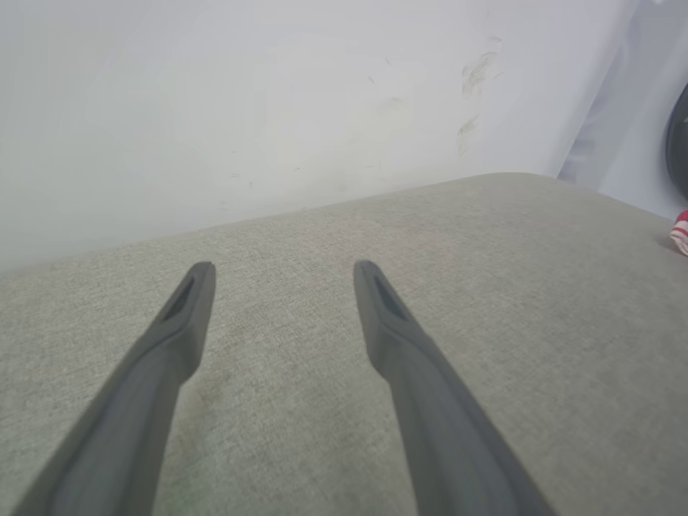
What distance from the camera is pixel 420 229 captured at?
308 mm

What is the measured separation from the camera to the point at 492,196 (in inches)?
15.94

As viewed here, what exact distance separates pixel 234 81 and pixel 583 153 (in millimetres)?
836

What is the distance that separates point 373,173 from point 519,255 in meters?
0.32

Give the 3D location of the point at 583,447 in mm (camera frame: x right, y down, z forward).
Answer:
(96, 77, 153)

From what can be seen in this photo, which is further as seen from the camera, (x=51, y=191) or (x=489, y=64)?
(x=489, y=64)

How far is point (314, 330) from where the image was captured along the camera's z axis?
0.609ft

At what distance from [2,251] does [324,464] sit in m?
0.37

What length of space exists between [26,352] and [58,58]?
0.26 m

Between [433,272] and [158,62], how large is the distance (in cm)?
31.6

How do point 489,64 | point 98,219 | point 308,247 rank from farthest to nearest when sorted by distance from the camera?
point 489,64 > point 98,219 > point 308,247

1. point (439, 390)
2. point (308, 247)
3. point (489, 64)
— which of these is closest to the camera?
point (439, 390)

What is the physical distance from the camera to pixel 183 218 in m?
0.40

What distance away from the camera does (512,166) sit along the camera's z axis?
31.48 inches

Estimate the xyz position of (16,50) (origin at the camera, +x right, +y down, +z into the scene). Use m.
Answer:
(-0.265, -0.170, 0.240)

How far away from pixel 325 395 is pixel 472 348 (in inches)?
3.31

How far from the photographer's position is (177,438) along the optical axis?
4.95 inches

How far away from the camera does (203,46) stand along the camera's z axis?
1.081 feet

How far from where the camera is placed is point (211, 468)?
12.0 centimetres

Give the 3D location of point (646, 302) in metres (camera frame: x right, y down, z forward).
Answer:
(0.204, 0.030, 0.259)

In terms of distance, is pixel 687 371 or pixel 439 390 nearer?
pixel 439 390

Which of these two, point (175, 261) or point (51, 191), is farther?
point (51, 191)

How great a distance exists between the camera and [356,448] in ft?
0.45
